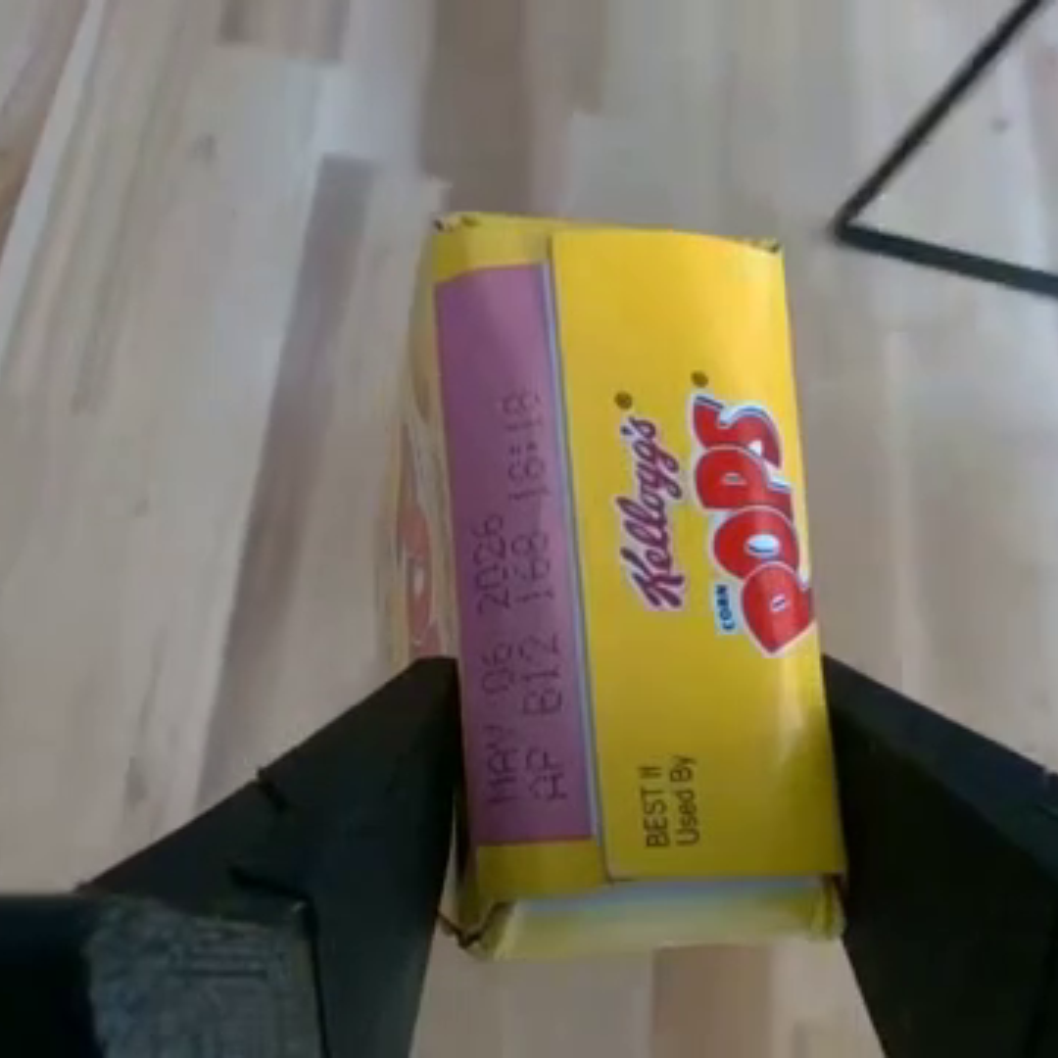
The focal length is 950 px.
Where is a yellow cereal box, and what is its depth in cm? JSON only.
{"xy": [595, 562], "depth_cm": 8.8}
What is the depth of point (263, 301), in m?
0.31
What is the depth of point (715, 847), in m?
0.08
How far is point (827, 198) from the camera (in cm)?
39.7
